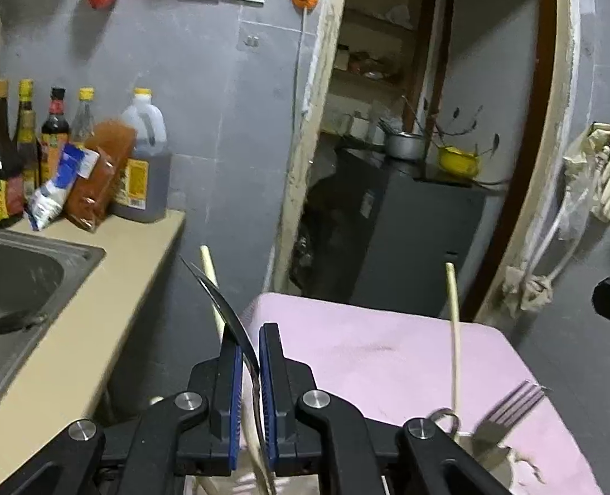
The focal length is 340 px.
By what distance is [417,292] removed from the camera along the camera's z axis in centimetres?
134.7

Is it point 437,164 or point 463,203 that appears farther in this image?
point 437,164

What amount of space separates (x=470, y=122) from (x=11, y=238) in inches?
66.55

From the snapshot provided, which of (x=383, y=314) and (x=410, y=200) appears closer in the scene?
(x=383, y=314)

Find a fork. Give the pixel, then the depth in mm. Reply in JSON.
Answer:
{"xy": [504, 414], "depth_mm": 163}

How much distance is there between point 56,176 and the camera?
1.646ft

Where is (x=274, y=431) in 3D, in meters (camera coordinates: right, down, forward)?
(-0.006, 0.043, 0.072)

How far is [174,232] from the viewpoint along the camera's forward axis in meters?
0.592

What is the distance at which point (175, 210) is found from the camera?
68.5 cm

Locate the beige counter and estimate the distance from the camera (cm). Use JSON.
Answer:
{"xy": [76, 369], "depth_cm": 26.4}

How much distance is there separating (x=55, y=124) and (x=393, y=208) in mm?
1021

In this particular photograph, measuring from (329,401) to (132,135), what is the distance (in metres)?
0.583

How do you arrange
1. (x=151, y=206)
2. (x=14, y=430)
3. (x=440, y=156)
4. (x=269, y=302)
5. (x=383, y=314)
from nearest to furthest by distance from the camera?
(x=14, y=430), (x=269, y=302), (x=383, y=314), (x=151, y=206), (x=440, y=156)

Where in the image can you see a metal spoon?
[221,302]

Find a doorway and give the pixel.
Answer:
(421, 135)

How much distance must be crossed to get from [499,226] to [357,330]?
776mm

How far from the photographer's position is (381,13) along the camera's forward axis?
5.516 feet

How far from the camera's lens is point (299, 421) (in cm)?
7.5

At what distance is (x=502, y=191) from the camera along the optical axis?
1.168 m

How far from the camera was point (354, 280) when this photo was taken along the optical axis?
128.0cm

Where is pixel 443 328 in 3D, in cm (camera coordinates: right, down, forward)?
(23.1, 13.0, 52.6)
